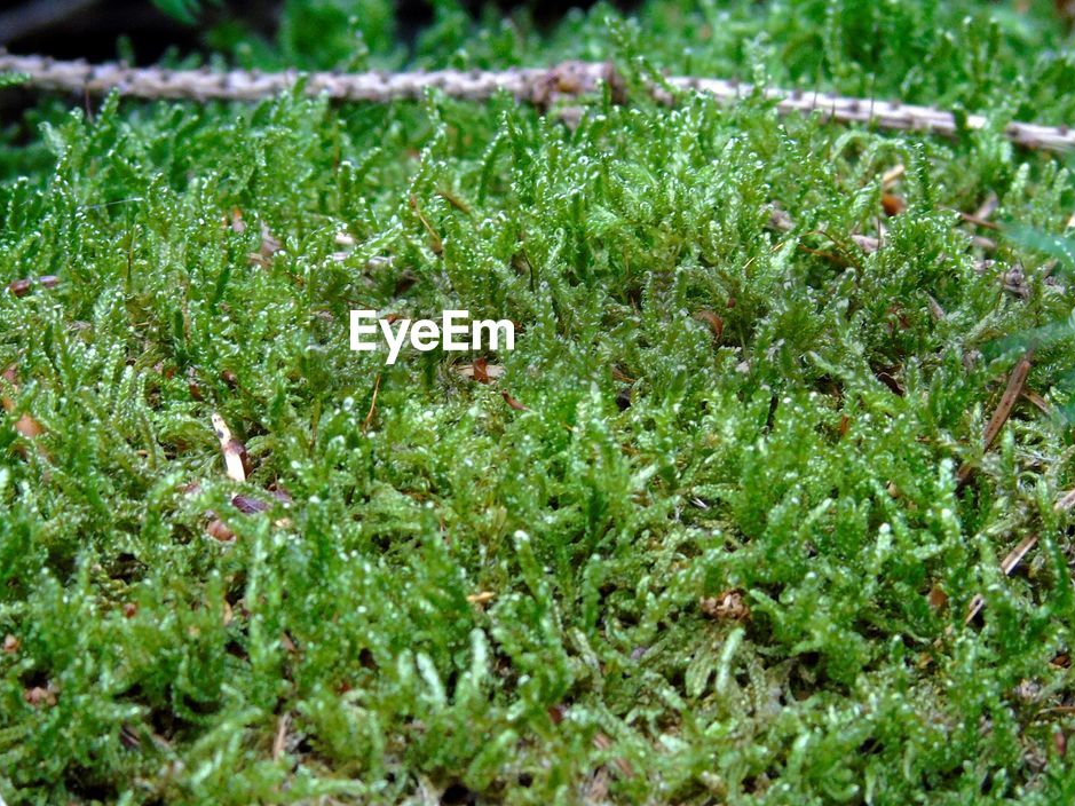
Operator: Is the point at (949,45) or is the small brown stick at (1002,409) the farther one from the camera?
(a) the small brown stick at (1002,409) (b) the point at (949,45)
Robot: b
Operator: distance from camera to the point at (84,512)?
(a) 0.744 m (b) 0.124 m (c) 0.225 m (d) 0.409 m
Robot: c
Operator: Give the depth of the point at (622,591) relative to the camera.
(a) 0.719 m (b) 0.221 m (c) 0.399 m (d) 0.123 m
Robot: b
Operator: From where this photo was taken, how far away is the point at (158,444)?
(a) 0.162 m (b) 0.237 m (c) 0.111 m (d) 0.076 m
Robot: b
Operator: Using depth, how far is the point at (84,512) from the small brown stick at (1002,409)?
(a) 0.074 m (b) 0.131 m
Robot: b
